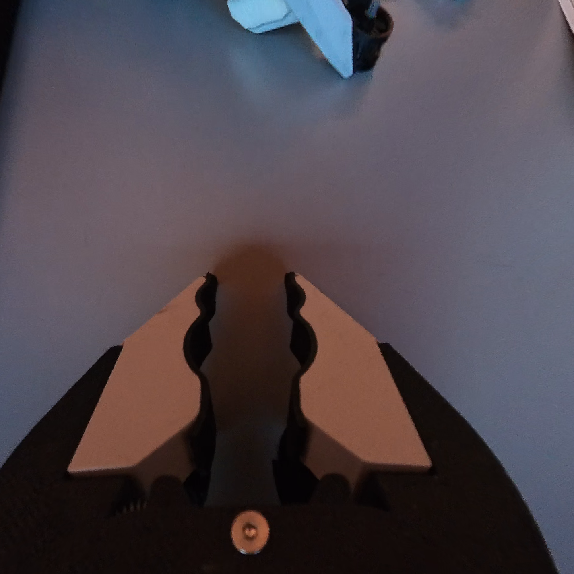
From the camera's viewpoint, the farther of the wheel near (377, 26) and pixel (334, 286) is the wheel near (377, 26).
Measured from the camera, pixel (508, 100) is 9 inches away.
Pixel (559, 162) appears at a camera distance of 9 inches.
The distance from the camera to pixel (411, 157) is 8 inches.
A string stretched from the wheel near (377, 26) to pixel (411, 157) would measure 3 inches.
